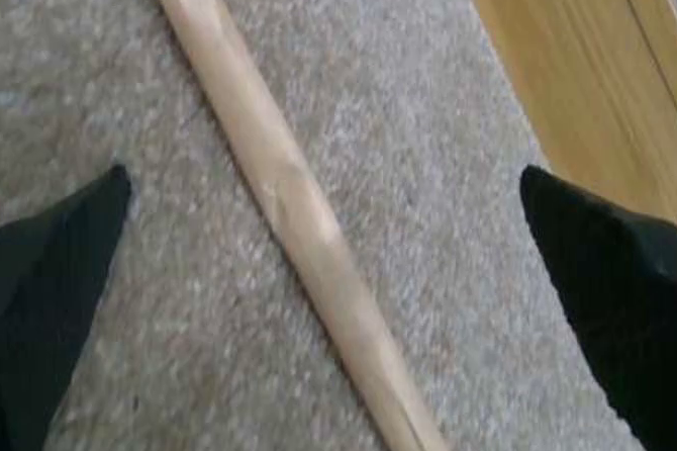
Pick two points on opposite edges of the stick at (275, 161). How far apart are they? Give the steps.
Actual size ≈ 1.9 cm
Edges: (243, 178), (300, 148)
Apparent size = √((300 − 243)² + (178 − 148)²) = 64 px
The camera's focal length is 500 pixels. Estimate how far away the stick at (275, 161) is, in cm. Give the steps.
Distance = focal length × actual size ÷ apparent size = 500 × 1.9 ÷ 64 = 14.8 cm
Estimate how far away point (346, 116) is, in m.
0.203
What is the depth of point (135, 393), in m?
0.116
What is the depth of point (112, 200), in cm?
11.4
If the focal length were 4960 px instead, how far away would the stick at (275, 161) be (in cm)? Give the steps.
Distance = focal length × actual size ÷ apparent size = 4960 × 1.9 ÷ 64 = 147.2 cm
